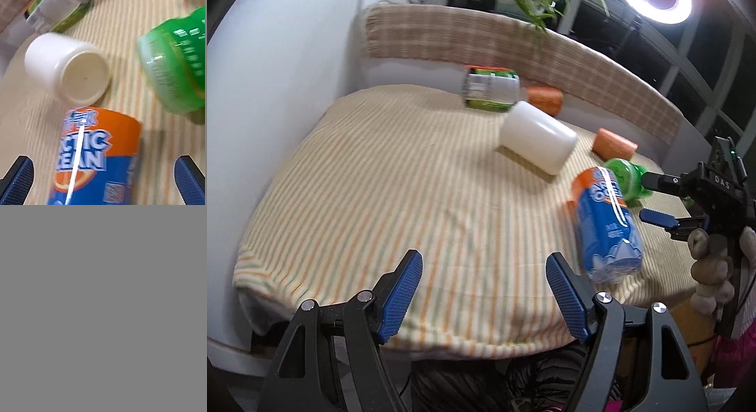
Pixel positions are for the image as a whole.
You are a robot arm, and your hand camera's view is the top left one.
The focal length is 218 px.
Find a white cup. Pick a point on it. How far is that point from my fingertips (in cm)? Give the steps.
Where the fingertips would meet: at (105, 160), depth ≈ 12.9 cm
White cup: at (70, 67), depth ≈ 19.5 cm
Ahead = object depth − fingertip depth = 19.5 − 12.9 = 6.6 cm
Right of the fingertips ≈ -3.2 cm
Down from the fingertips ≈ -6.7 cm
Total distance = √(ahead² + right² + down²) = √(6.6² + (-3.2)² + (-6.7)²) = 9.9 cm
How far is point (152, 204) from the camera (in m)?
0.151
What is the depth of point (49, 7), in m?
0.317
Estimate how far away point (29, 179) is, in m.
0.108
